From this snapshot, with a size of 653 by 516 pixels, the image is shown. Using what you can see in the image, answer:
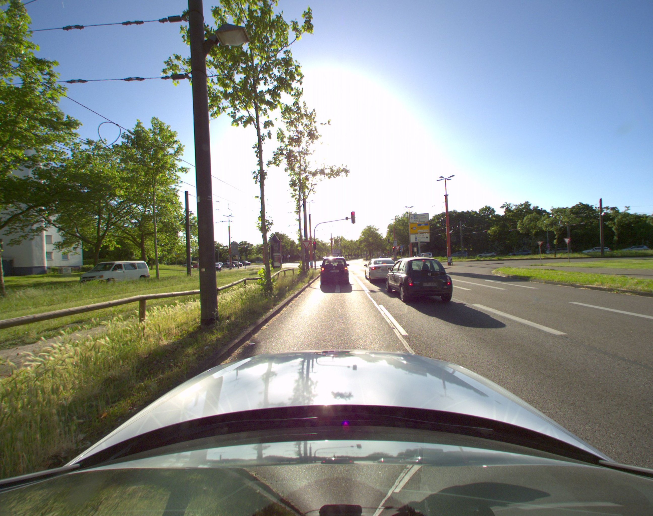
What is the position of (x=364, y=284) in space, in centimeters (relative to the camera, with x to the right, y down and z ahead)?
(187, 155, 1368)

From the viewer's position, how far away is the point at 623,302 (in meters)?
7.25

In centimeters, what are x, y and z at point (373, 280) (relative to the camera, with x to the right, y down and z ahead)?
(260, 142, 1504)

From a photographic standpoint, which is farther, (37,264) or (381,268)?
(37,264)

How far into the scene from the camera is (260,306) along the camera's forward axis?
6.86 metres

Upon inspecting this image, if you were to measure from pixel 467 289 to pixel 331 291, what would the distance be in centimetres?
593

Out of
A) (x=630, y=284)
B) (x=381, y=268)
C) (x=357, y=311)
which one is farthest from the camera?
(x=381, y=268)

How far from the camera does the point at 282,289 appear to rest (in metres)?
10.5

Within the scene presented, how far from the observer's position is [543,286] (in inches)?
436

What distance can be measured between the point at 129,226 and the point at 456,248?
3083 inches

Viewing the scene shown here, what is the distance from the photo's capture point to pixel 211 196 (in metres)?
5.24

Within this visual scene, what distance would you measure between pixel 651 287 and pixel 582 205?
229 feet

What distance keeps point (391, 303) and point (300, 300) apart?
320 cm

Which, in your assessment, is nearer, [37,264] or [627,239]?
[37,264]

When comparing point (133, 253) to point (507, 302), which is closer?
point (507, 302)

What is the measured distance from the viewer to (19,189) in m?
17.4

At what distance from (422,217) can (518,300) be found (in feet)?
70.4

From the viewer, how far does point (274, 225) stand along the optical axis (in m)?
10.2

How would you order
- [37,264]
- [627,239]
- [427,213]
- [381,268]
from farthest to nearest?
[627,239], [37,264], [427,213], [381,268]

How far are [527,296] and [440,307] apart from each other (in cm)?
384

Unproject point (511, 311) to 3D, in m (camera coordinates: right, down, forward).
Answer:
(4.85, 1.45, 6.59)

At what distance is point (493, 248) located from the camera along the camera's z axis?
6702cm

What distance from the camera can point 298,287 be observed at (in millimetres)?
11838
